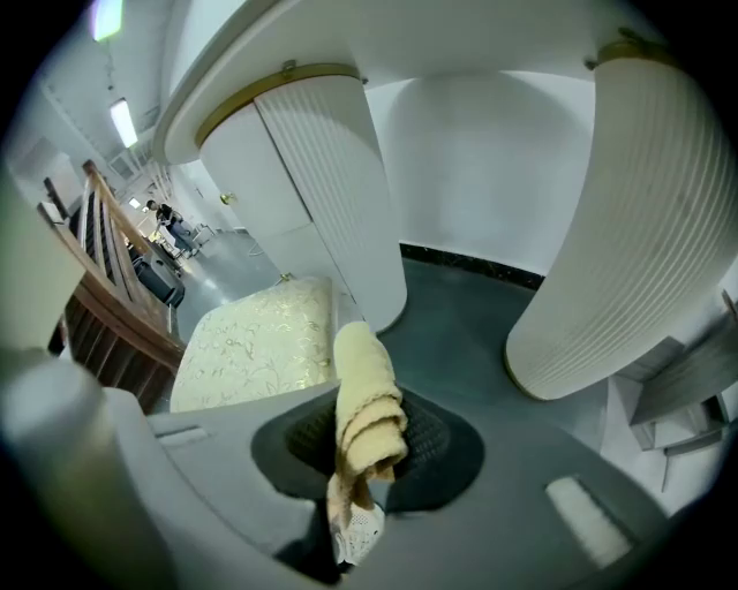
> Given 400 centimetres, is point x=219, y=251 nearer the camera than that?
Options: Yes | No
Yes
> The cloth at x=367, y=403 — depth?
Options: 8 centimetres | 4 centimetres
8 centimetres
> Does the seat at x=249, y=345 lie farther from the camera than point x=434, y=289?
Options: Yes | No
No
